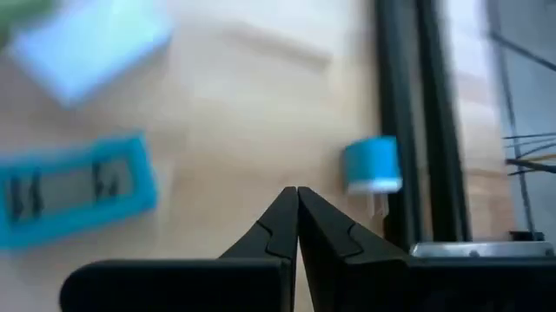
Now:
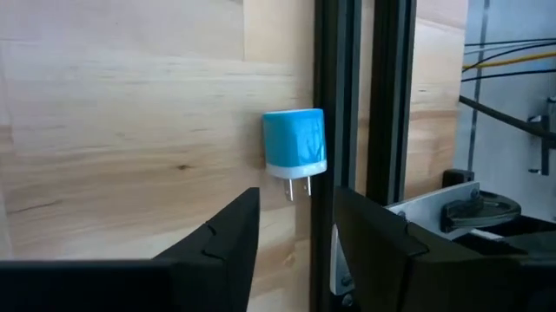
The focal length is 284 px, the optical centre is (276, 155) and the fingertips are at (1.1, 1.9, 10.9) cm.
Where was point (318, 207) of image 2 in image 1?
[393, 232]
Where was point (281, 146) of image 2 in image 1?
[360, 163]
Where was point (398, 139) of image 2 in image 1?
[457, 189]
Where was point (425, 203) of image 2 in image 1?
[498, 249]
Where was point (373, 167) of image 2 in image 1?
[437, 210]
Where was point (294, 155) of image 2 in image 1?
[372, 169]
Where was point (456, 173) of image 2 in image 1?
[523, 233]
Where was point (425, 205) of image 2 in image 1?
[497, 252]
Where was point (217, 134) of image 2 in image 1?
[311, 160]
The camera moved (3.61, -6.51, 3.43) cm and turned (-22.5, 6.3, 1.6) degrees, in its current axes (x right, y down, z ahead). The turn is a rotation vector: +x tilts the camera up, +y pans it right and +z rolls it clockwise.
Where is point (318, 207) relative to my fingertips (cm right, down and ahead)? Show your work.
Match in image 1: (393, 232)
Lens distortion: small
Corrected for the turn = (393, 232) rotated by (22.5, -6.3, -1.6) degrees = (356, 115)
Disparity in y = 115 - 207 = -92 px
Pixels from centre = 115 - 155 = -40 px
Depth = (focal length * move down - pixels from centre * move ahead) / disparity = (284 * (-6.51) - (-40) * 3.43) / (-92) = (-1848.84 - (-137.2)) / (-92) = -1711.64 / (-92) = 18.6 cm
Right of the camera = (x - centre x) * depth / focal length = (318 - 276) * 18.6 / 284 = 2.8 cm
Down from the camera = (y - centre y) * depth / focal length = (207 - 155) * 18.6 / 284 = 3.4 cm
Offset = (right, down, depth) - fingertips = (2.8, 3.4, 18.6) - (1.1, 1.9, 10.9) = (1.7, 1.5, 7.7) cm
Is that point where the fingertips would close? no
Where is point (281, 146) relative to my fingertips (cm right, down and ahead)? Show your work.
Match in image 1: (360, 163)
Lens distortion: small
Corrected for the turn = (360, 163) rotated by (22.5, -6.3, -1.6) degrees = (330, 46)
Disparity in y = 46 - 146 = -100 px
Pixels from centre = 46 - 155 = -109 px
Depth = (focal length * move down - pixels from centre * move ahead) / disparity = (284 * (-6.51) - (-109) * 3.43) / (-100) = (-1848.84 - (-373.87)) / (-100) = -1474.97 / (-100) = 14.7 cm
Right of the camera = (x - centre x) * depth / focal length = (281 - 276) * 14.7 / 284 = 0.3 cm
Down from the camera = (y - centre y) * depth / focal length = (146 - 155) * 14.7 / 284 = -0.5 cm
Offset = (right, down, depth) - fingertips = (0.3, -0.5, 14.7) - (1.1, 1.9, 10.9) = (-0.8, -2.4, 3.8) cm
Is that point where the fingertips would close? no
